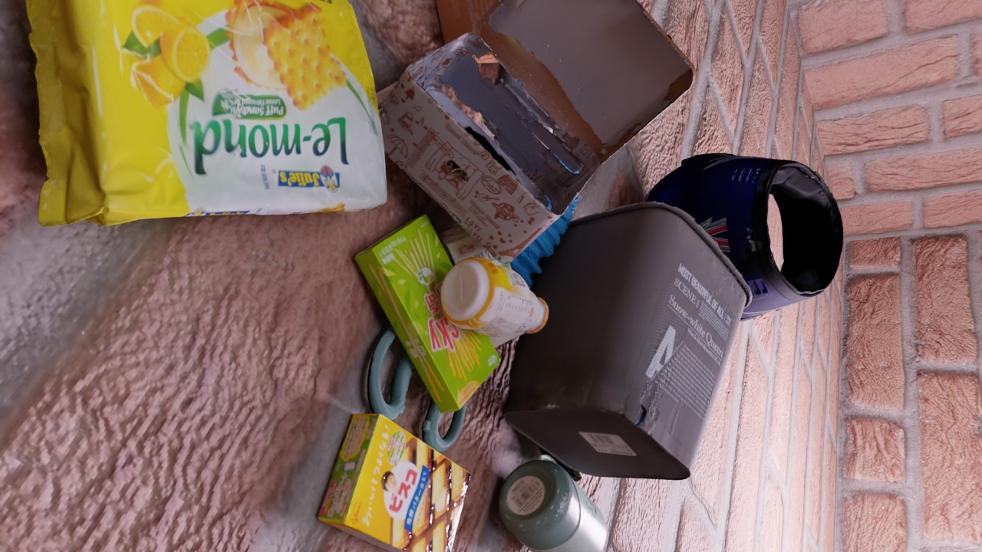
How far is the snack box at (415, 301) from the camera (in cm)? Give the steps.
Edge pixels: (389, 234), (476, 391)
Real size ≈ 15.7 cm
Size in pixels = √((476 - 389)² + (391 - 234)²) = 179 px
Focal length ≈ 700 px
Distance = focal length · real size / size in pixels = 700 · 15.7 / 179 = 61.4 cm
